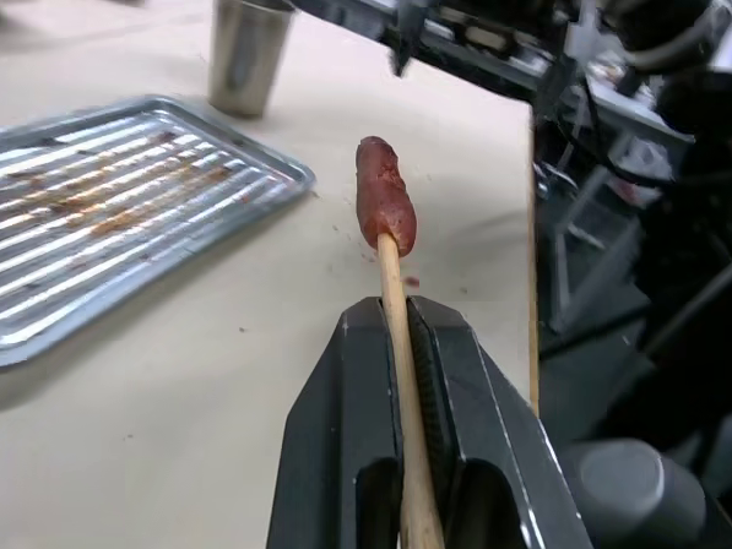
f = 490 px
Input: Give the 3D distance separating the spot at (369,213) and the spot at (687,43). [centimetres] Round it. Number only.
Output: 31
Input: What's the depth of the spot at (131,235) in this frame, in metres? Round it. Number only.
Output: 0.22
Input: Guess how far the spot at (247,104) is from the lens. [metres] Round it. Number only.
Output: 0.37
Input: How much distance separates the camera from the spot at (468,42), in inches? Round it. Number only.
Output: 10
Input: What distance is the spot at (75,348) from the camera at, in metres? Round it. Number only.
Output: 0.17
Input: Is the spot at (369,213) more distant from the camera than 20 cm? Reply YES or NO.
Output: NO.
